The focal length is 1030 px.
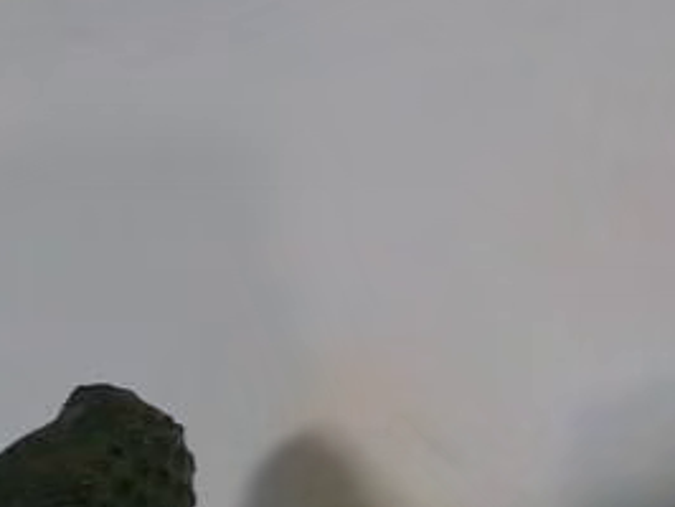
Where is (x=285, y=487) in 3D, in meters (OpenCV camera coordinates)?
(-0.006, 0.029, 0.125)

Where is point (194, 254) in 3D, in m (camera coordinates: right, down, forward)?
(-0.022, 0.001, 0.159)

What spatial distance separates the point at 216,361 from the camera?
0.465 ft

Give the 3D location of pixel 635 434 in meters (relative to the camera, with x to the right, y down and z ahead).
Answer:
(0.034, 0.021, 0.114)

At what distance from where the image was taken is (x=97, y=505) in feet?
0.250

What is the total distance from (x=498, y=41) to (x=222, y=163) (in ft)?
0.166

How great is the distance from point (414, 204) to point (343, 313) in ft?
0.071

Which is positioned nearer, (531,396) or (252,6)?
(531,396)

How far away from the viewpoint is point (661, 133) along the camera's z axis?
5.75 inches

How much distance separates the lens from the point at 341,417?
0.129 meters

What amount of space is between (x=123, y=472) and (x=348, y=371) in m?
0.054

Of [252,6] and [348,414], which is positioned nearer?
[348,414]

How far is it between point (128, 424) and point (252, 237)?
71mm

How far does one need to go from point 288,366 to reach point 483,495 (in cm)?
3.5

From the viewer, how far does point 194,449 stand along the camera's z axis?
0.133 meters

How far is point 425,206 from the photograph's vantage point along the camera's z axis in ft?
0.497

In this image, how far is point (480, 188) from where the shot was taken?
0.494 ft

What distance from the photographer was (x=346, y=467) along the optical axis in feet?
0.407

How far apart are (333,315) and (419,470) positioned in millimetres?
29

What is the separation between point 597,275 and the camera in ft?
0.433
